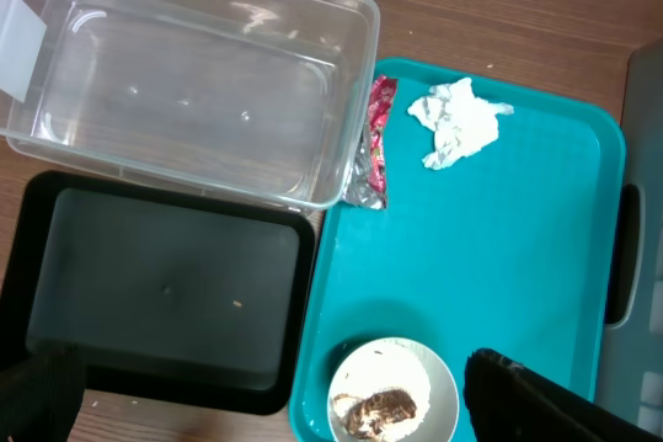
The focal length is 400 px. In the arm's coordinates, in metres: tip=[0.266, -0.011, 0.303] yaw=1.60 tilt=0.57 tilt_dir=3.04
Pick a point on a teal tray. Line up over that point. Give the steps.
Teal tray: at (497, 246)
Where the gripper would land: (249, 288)
Error right in the image ≈ 0.262 m
Error up in the image ≈ 0.045 m
Image right, in the arm's axes = (cos(yaw), sin(yaw)) = (cos(1.60), sin(1.60)) = (-0.029, 1.000)
Image up, in the arm's axes = (-sin(yaw), cos(yaw)) = (-1.000, -0.029)
Move = error right × image right + error up × image up = 0.262 × (-0.029, 1.000) + 0.045 × (-1.000, -0.029) = (-0.053, 0.261) m
Target = tip + move = (0.266, -0.011) + (-0.053, 0.261) = (0.213, 0.250) m
Length of the move = √((-0.053)² + 0.261²) = 0.266 m
Already lined up (within 0.02 m)? 0.266 ≥ 0.02, so no
